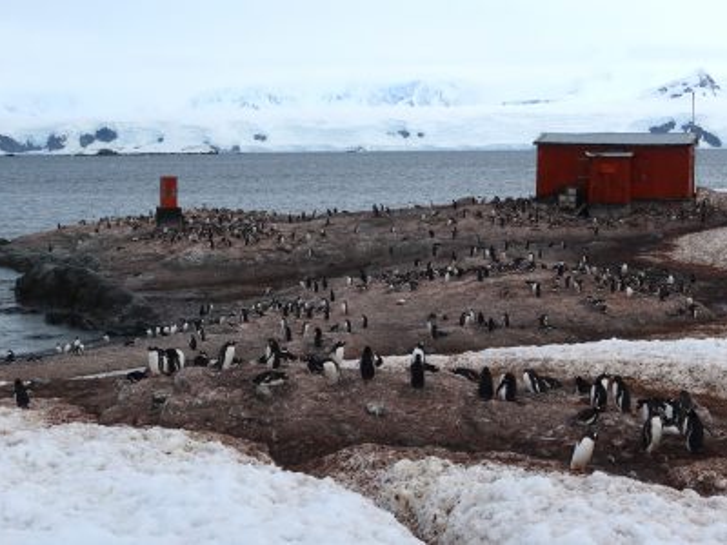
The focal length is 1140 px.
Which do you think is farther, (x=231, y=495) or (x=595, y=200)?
(x=595, y=200)

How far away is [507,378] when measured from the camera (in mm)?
23569

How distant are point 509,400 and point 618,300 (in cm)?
1855

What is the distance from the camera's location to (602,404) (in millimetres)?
23007

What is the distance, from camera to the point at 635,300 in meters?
40.9

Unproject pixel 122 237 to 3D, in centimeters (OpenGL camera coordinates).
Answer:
(-1454, 215, -7015)

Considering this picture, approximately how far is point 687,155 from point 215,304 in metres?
29.7

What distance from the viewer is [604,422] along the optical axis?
2197cm

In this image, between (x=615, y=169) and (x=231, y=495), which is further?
(x=615, y=169)

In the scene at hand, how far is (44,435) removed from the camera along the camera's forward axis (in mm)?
22044

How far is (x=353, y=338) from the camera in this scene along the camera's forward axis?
125 feet

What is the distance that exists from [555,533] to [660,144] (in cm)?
5222

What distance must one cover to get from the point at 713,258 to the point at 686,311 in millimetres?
12817

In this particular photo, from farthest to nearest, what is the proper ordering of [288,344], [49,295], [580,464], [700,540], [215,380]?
[49,295] > [288,344] > [215,380] > [580,464] > [700,540]

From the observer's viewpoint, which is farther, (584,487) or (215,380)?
(215,380)

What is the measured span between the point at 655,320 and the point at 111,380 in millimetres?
19529

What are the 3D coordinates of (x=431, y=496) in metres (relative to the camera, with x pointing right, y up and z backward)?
(1.11, -3.65, -18.56)

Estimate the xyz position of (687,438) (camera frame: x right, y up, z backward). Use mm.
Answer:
(6028, -3094, -20951)

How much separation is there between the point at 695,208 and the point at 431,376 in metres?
43.9

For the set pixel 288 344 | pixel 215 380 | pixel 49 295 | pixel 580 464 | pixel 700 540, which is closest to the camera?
pixel 700 540

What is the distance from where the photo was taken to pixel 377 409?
22819 millimetres

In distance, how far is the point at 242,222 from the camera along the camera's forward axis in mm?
71051

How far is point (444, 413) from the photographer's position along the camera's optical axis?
22.8 m
